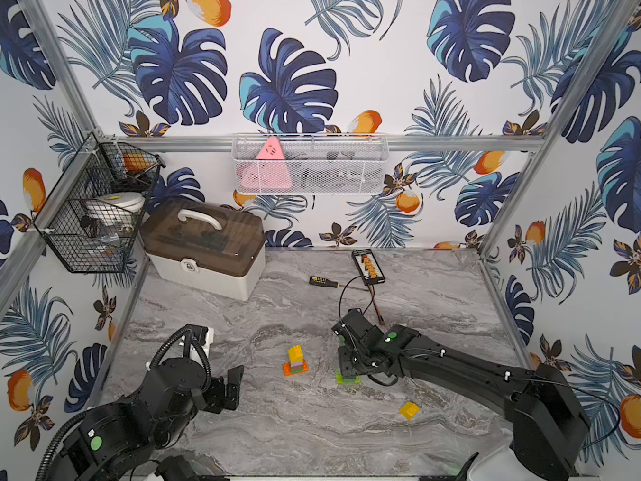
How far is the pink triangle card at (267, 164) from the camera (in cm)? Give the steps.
Opposite edges: (267, 138), (267, 189)
Real size ≈ 12.5 cm
Size in pixels = 189 - 138 = 51 px
Focal length ≈ 350 px
Distance from the camera = focal length · real size / size in pixels = 350 · 12.5 / 51 = 85.8 cm
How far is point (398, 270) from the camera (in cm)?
118.1
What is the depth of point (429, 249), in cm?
125.9
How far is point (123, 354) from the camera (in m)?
0.985
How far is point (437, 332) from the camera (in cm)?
103.8
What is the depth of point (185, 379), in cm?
46.6
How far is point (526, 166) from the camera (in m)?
1.006
